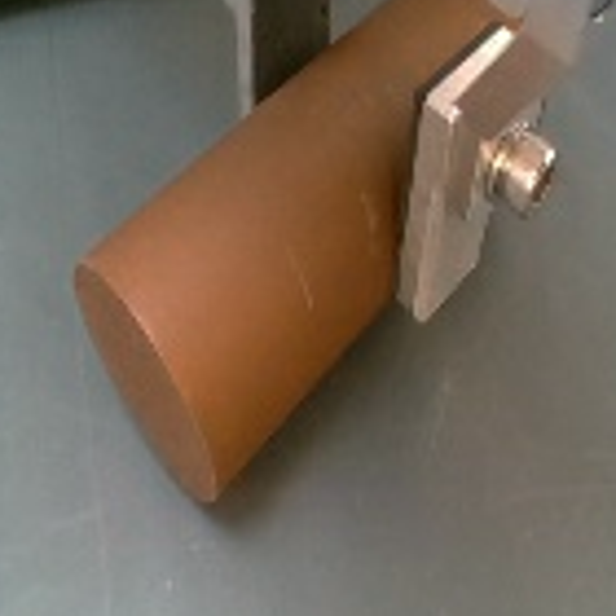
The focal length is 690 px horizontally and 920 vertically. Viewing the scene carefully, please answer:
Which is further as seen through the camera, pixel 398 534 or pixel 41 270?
pixel 41 270

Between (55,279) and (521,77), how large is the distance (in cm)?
11.2

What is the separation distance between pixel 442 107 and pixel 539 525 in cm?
6.8

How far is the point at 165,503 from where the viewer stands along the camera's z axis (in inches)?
5.48

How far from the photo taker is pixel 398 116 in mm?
136

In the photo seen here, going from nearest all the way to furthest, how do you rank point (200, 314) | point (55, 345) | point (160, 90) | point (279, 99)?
point (200, 314) → point (279, 99) → point (55, 345) → point (160, 90)

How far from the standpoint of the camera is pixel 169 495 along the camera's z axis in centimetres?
14.0

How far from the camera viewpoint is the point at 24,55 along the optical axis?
0.678 feet

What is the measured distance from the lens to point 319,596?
13.0 centimetres

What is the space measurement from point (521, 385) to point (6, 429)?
4.43 inches

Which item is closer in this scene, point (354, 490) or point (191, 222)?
point (191, 222)

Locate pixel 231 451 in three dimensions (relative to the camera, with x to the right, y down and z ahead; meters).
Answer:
(-0.013, 0.019, 0.120)

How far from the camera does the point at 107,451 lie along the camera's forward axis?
0.145m

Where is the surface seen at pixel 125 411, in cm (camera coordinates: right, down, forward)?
(-4.0, 1.7, 14.9)

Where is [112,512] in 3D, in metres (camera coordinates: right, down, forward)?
(-0.039, 0.031, 0.138)

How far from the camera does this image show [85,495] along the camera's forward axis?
14.0cm

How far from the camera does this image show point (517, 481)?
0.142 metres

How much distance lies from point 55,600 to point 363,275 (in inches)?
2.95

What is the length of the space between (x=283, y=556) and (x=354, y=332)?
1.41 inches

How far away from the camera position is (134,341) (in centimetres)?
11.8

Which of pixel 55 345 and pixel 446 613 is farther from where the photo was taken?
pixel 55 345

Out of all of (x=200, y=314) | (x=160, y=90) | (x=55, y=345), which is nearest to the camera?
(x=200, y=314)

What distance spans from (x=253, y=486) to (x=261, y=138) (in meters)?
0.053
